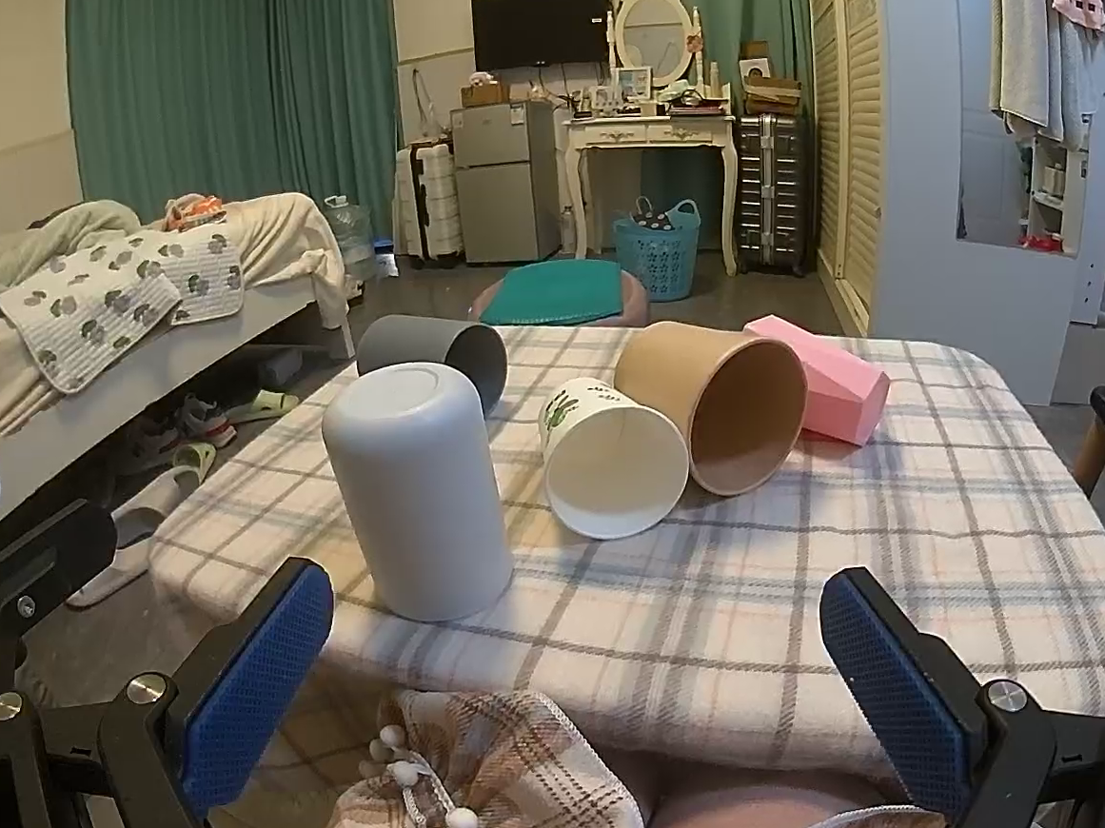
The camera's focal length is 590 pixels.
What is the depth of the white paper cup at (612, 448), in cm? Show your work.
True size ~ 7.3 cm
Edge pixels: (569, 529), (637, 403)
Size in pixels = sqrt((637 - 569)**2 + (529 - 403)**2) = 143 px
Distance = focal length * true size / size in pixels = 590 * 7.3 / 143 = 30.1 cm
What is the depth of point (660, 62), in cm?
246.0
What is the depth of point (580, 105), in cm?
262.4
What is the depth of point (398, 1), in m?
2.709
